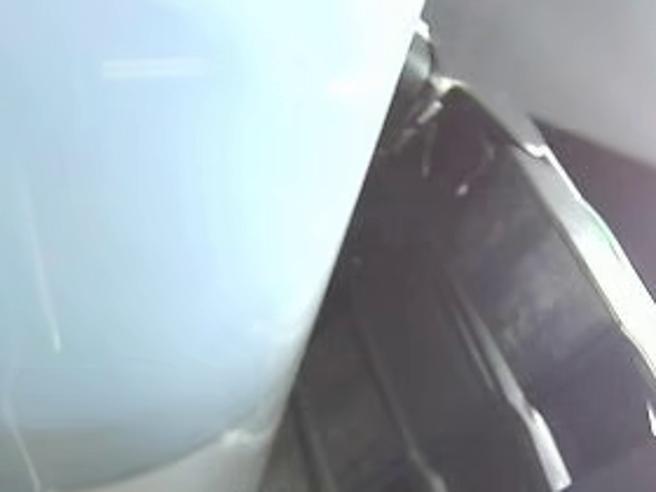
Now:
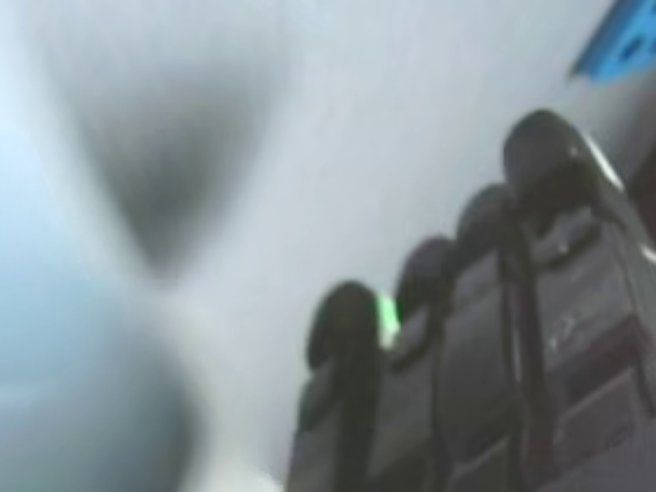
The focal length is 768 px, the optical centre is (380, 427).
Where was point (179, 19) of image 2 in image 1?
out of view
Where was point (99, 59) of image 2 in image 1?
out of view
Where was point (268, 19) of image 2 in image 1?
out of view
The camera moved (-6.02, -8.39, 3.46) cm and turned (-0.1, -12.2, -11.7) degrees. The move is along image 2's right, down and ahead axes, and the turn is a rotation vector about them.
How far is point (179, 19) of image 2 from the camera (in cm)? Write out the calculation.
In image 1: out of view, so can't triangulate
Estimated depth ≈ 14.4 cm
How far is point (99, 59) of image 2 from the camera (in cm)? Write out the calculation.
In image 1: out of view, so can't triangulate
Estimated depth ≈ 13.9 cm
